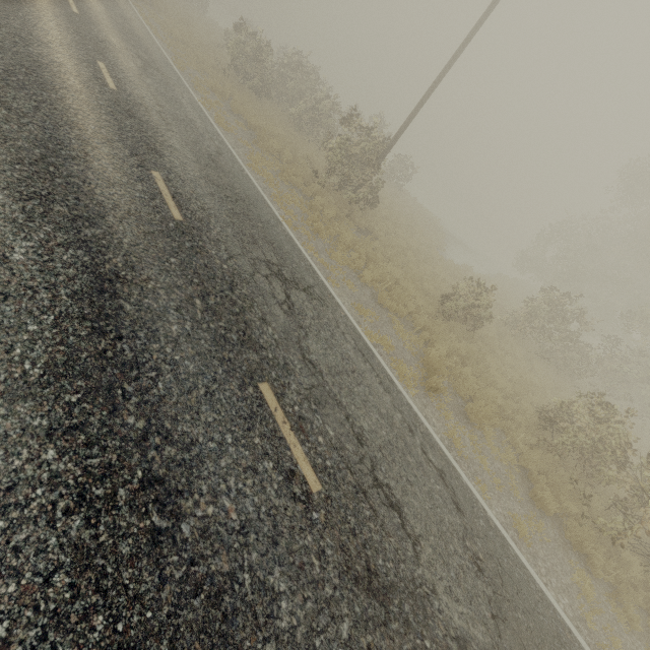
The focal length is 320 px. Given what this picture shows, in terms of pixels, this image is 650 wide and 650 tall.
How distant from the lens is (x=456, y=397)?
9211mm

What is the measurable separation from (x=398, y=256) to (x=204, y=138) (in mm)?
8776

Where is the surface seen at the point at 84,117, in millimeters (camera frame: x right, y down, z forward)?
(-5451, -4713, 7375)

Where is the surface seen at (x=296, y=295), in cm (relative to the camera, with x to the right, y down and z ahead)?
(-67, -69, 752)

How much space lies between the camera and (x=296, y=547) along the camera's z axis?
3797mm

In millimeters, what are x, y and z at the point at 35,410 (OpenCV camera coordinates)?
(-2952, 874, 3309)

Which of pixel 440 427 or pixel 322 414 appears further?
pixel 440 427

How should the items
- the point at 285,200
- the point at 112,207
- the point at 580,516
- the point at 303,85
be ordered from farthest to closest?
the point at 303,85 → the point at 285,200 → the point at 580,516 → the point at 112,207

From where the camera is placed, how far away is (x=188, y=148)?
30.8 feet

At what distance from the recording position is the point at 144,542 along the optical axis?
10.1ft

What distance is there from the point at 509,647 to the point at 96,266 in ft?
26.5

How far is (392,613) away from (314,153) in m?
19.8

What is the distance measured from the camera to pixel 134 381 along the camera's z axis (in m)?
4.04

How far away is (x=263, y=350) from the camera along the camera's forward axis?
222 inches

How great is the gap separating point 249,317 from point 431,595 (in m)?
5.00

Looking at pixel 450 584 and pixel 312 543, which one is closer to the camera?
pixel 312 543

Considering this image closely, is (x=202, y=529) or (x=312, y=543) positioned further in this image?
(x=312, y=543)

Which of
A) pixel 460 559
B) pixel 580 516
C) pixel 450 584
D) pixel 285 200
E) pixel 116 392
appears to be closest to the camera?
pixel 116 392

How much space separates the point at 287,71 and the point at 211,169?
61.7ft

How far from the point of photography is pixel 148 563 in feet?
9.88

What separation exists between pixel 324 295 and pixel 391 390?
9.60 feet

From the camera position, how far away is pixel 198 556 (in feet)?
10.6

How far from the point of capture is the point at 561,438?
9.25 metres
